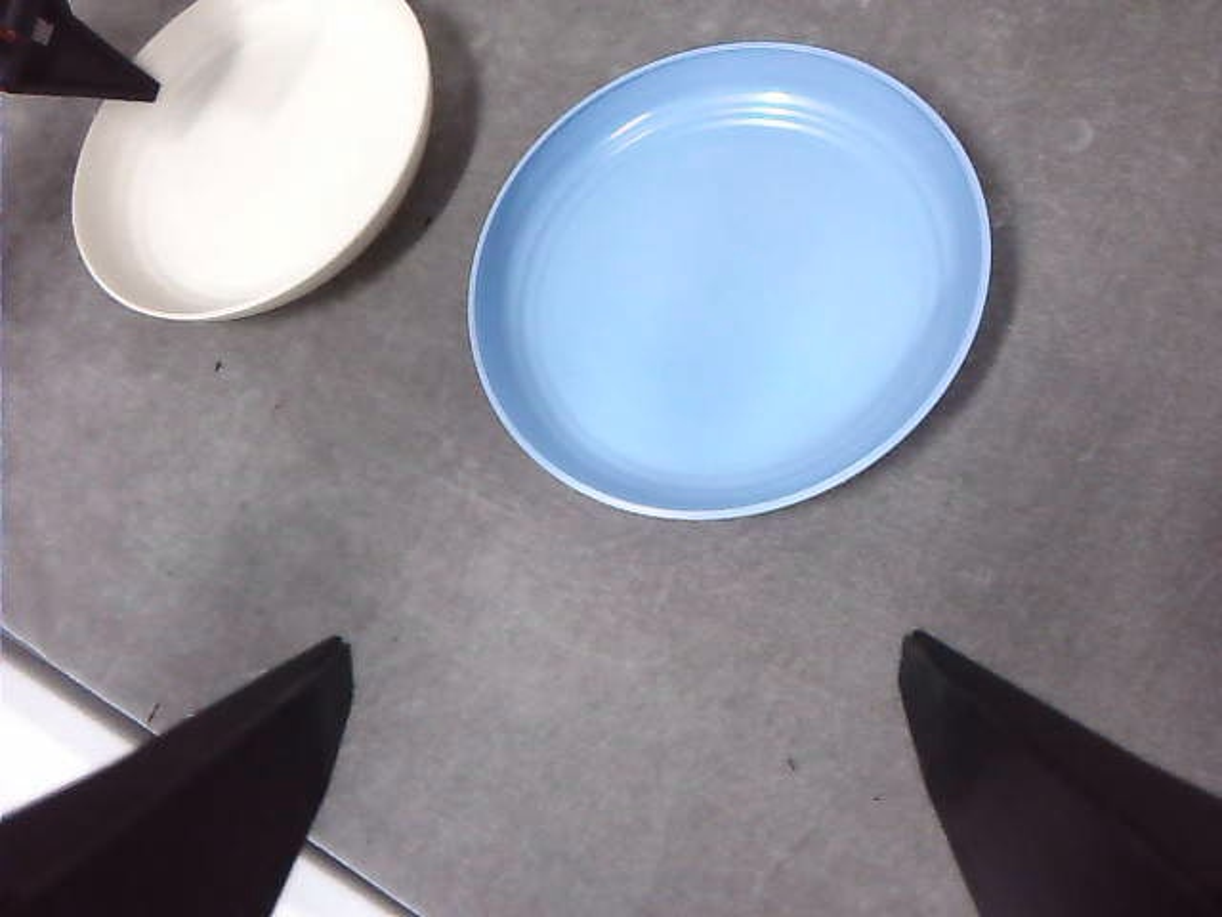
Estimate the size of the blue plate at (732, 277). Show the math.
Actual size ≈ 19.8 cm
Edges: (484, 386), (975, 176)
Apparent size = sqrt((975 - 484)^2 + (386 - 176)^2) = 534 px
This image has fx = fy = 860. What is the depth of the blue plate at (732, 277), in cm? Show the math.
Distance from the camera = focal length * actual size / apparent size = 860 * 19.8 / 534 = 31.9 cm
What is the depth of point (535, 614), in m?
0.336
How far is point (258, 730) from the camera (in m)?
0.096
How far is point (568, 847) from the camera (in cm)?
30.7
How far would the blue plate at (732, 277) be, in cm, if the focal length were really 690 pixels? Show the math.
Distance from the camera = focal length * actual size / apparent size = 690 * 19.8 / 534 = 25.6 cm
